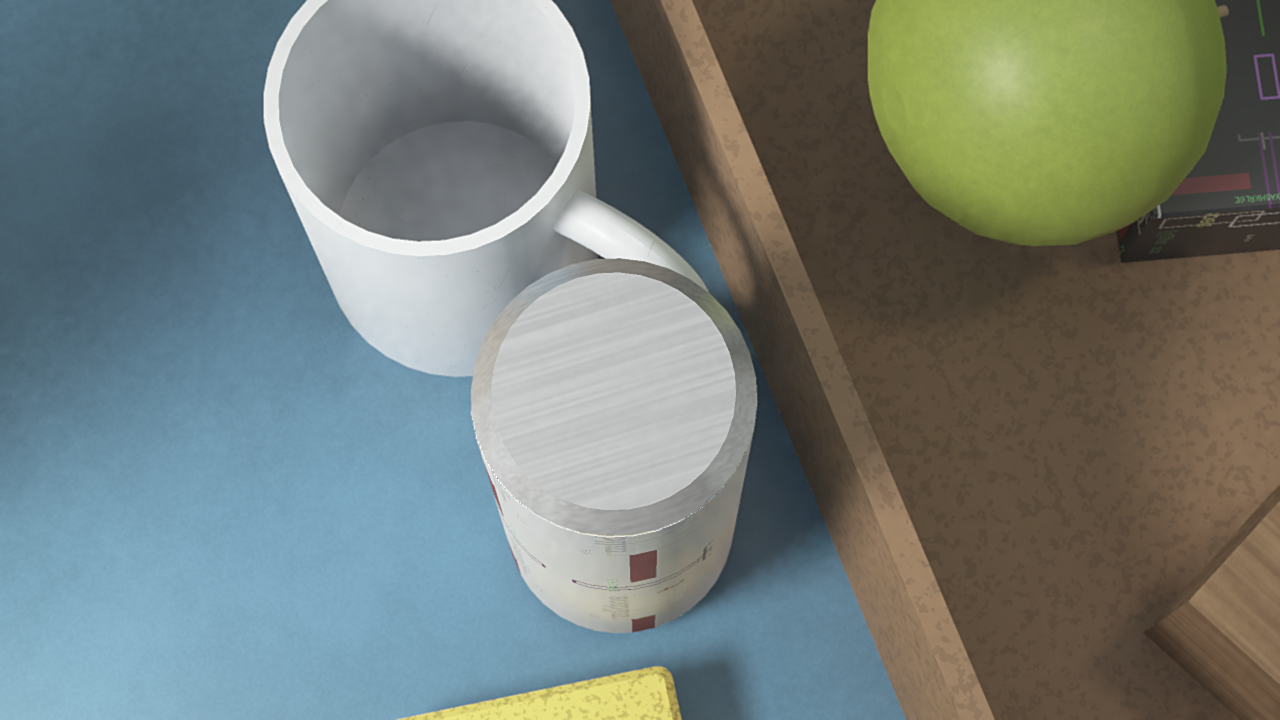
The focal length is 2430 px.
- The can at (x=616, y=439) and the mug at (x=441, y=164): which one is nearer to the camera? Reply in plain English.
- Of the can at (x=616, y=439) and the mug at (x=441, y=164), the one in front from the camera's view is the can.
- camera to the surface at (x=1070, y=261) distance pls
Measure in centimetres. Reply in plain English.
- The surface at (x=1070, y=261) is at a depth of 58.9 cm.
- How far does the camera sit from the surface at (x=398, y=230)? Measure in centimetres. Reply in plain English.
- The camera is separated from the surface at (x=398, y=230) by 59.0 cm.
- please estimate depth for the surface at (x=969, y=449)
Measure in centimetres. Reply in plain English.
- From the viewpoint of this photo, the surface at (x=969, y=449) is 57.7 cm away.
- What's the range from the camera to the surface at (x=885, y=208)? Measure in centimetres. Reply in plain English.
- The photo places the surface at (x=885, y=208) at a depth of 59.2 cm.
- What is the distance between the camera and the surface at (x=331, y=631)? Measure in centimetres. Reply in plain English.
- Looking through the camera, the surface at (x=331, y=631) is about 57.0 cm away.
